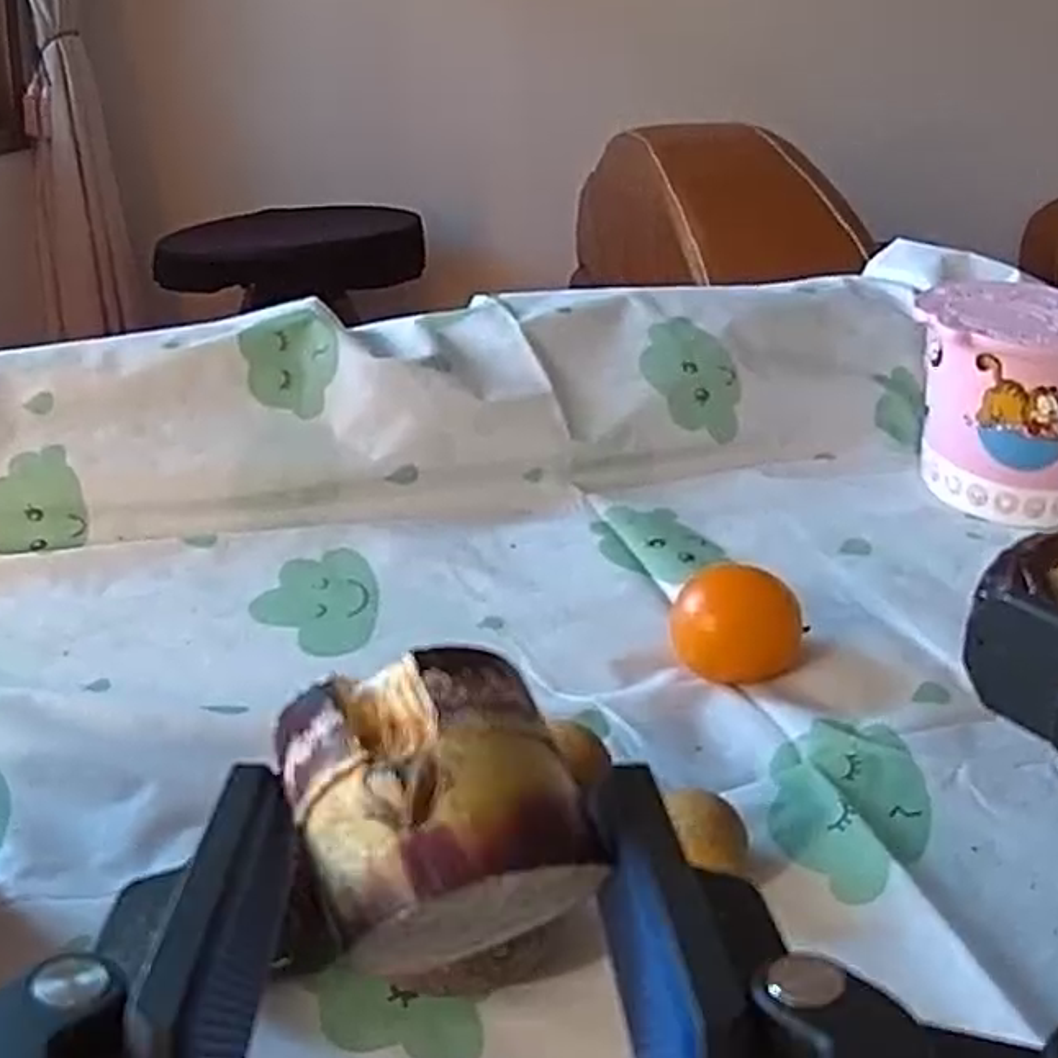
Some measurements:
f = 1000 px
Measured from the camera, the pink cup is thirty-four centimetres away.
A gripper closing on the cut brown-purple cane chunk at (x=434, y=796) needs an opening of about three centimetres.
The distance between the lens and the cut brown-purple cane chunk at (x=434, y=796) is ten centimetres.
